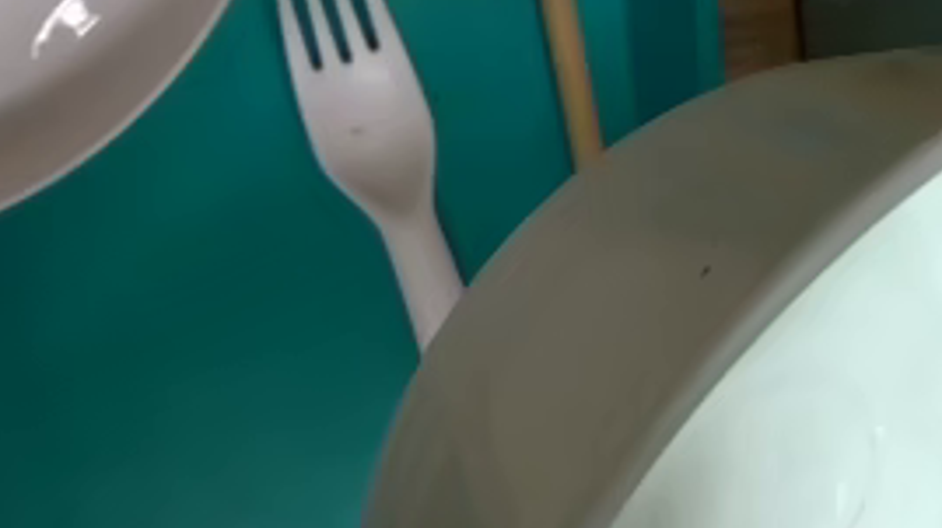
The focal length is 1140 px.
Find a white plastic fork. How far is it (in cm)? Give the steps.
Location: (362, 103)
Edge pixels: (325, 166), (431, 130)
Size in pixels = sqrt((431 - 325)**2 + (166 - 130)**2) = 112 px
Actual size ~ 2.3 cm
Distance from the camera = focal length * actual size / size in pixels = 1140 * 2.3 / 112 = 23.4 cm
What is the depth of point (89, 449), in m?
0.238
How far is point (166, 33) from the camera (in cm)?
21.3
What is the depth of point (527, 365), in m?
0.083
